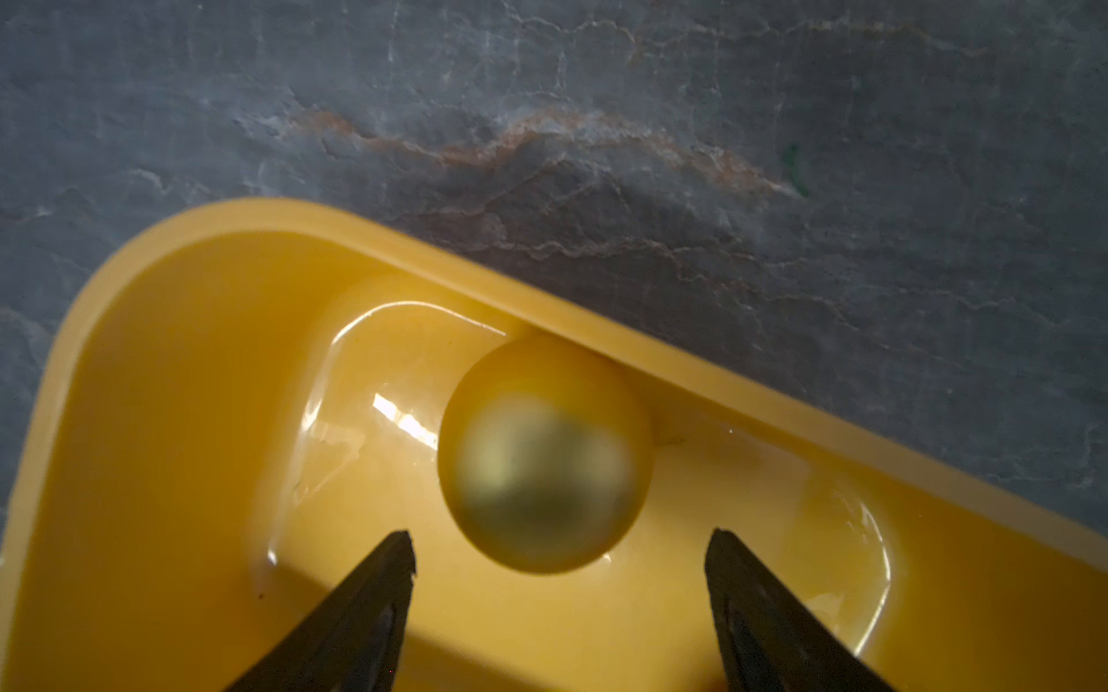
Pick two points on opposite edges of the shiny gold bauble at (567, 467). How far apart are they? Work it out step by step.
True size ≈ 5.4 cm
Edges: (445, 412), (643, 501)
Apparent size = √((643 − 445)² + (501 − 412)²) = 217 px
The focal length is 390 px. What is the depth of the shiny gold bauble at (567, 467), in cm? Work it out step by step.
Depth = focal length × true size ÷ apparent size = 390 × 5.4 ÷ 217 = 9.7 cm
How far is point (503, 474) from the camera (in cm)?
8.9
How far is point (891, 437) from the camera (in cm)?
13.6
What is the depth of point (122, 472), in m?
0.093
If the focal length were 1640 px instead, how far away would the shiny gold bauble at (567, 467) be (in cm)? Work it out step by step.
Depth = focal length × true size ÷ apparent size = 1640 × 5.4 ÷ 217 = 40.8 cm
